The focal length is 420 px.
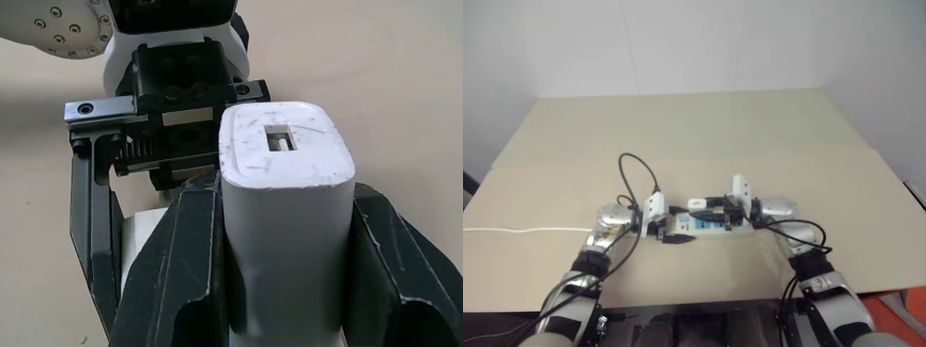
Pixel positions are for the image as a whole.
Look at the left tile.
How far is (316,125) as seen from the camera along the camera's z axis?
0.259 ft

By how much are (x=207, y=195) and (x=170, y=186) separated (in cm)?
10.0

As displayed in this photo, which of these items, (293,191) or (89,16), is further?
(89,16)

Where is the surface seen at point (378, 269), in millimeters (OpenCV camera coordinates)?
(22, 14, 63)

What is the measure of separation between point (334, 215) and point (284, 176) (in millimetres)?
10

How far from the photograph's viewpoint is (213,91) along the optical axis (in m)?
0.15

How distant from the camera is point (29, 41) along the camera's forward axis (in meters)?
0.23

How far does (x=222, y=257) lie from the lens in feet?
0.22

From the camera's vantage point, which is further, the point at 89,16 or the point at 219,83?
the point at 89,16

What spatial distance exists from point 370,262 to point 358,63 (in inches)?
11.62

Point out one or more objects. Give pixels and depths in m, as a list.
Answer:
- plain white charger (282,157): 0.070 m

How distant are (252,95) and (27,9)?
0.14m

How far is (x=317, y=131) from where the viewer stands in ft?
0.25

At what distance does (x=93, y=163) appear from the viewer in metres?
0.14

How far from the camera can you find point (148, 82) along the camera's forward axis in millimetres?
146

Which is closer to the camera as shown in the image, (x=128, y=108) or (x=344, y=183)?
(x=344, y=183)

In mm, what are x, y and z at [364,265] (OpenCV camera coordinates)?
(21, 15, 68)

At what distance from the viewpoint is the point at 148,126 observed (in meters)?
0.15
